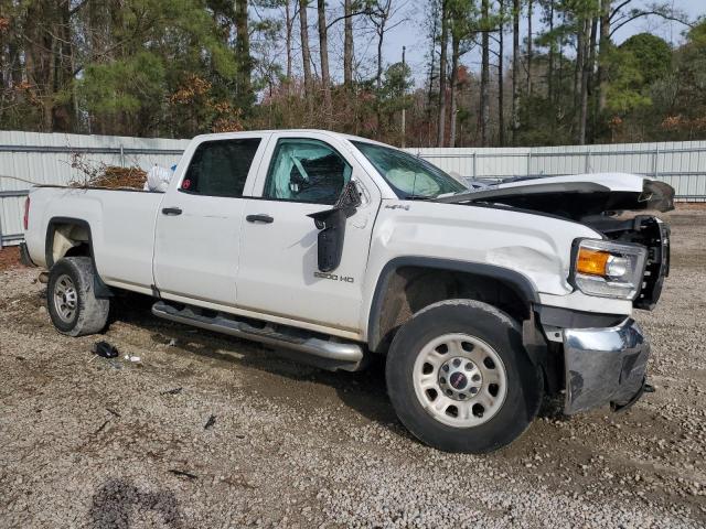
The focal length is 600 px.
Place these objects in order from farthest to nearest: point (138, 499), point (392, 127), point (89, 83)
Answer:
point (392, 127)
point (89, 83)
point (138, 499)

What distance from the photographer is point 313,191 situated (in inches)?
168

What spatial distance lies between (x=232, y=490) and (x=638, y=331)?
2.45 metres

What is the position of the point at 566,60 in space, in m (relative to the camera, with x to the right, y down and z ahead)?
(14.24, -13.65, 39.78)

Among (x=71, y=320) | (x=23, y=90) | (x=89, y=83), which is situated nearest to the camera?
(x=71, y=320)

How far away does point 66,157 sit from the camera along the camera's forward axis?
13.4 m

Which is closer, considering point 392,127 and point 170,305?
point 170,305

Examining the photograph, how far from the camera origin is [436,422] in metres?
3.52

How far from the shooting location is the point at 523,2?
97.2ft

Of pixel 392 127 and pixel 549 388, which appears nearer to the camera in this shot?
pixel 549 388

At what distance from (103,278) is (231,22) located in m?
21.2

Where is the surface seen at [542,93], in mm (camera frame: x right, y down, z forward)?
(13867, -12574, 43719)

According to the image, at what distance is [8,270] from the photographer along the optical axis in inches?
403

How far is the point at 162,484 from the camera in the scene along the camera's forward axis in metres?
3.24

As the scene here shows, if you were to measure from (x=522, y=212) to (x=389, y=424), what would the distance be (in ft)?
5.45

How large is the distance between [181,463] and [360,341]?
1315 mm

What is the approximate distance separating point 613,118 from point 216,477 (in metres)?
33.6

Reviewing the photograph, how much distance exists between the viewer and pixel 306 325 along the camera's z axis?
13.6ft

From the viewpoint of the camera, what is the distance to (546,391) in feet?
11.7

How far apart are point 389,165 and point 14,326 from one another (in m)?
4.73

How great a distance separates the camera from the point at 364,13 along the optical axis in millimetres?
25891

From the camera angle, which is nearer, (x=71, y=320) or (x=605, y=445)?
(x=605, y=445)

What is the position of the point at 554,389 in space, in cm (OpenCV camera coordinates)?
(116, 72, 342)
